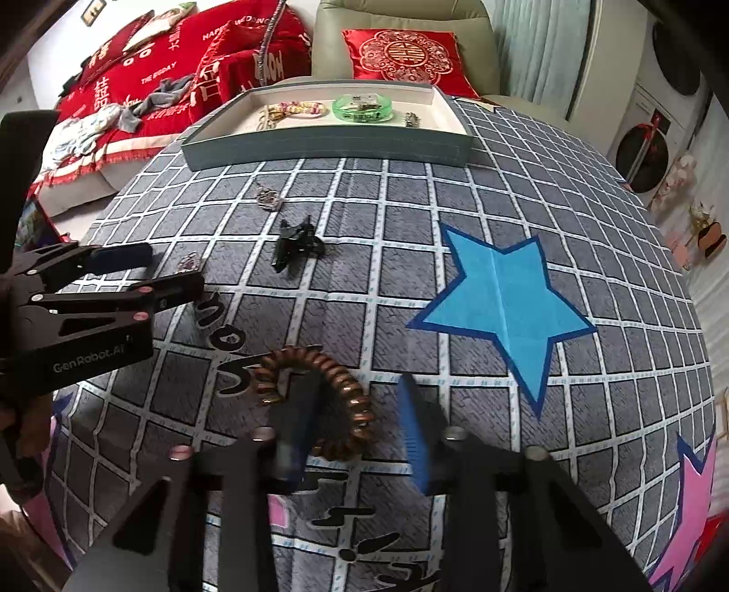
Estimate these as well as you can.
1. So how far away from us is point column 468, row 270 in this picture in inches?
6.5
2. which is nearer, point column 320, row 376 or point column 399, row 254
point column 320, row 376
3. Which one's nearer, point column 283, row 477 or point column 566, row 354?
point column 283, row 477
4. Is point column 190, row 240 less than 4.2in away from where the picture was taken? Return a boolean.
false
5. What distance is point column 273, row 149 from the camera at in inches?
8.8
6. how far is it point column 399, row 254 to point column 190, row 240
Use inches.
6.1
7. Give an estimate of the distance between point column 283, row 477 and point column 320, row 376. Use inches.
2.1
